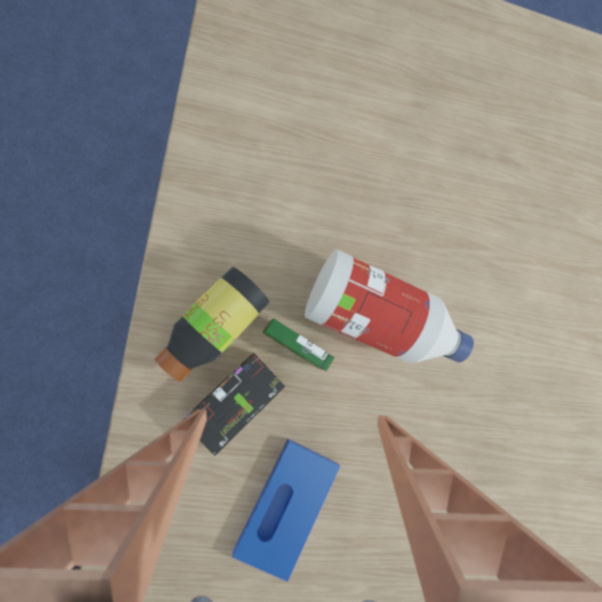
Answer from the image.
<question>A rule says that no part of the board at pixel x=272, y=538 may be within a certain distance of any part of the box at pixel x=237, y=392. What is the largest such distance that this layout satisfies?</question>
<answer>About 1.6 inches</answer>
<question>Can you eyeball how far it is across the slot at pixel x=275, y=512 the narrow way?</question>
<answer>About 0.6 inches</answer>
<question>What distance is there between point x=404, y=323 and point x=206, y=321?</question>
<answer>About 6.6 inches</answer>
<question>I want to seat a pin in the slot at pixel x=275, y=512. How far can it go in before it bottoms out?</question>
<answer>About 0.4 inches</answer>
